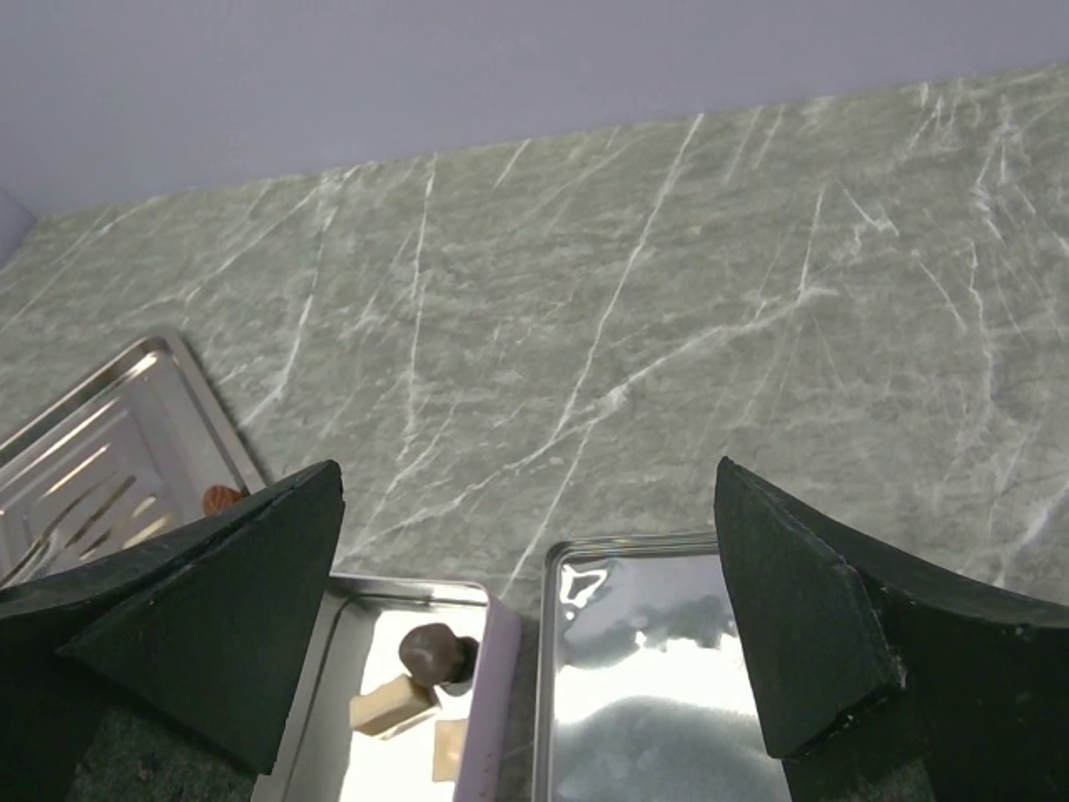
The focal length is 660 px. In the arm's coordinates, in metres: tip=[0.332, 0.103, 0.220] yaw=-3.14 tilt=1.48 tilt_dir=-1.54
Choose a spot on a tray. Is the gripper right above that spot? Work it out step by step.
Tray: pixel (647, 714)
Going straight down, the gripper lands at: (673, 674)
Gap right in the image ≈ -0.013 m
Gap up in the image ≈ -0.018 m
Image right, in the arm's axes = (cos(yaw), sin(yaw)) = (cos(-3.14), sin(-3.14)) = (-1.000, -0.002)
Image up, in the arm's axes = (-sin(yaw), cos(yaw)) = (0.002, -1.000)
Move = gap right * image right + gap up * image up = -0.013 * (-1.000, -0.002) + (-0.018) * (0.002, -1.000) = (0.013, 0.018) m
New position = tip + move = (0.332, 0.103) + (0.013, 0.018) = (0.345, 0.121) m
Length of the move = sqrt(0.013^2 + 0.018^2) = 0.022 m
Lined up (within 0.02 m)? 0.022 >= 0.02, so no
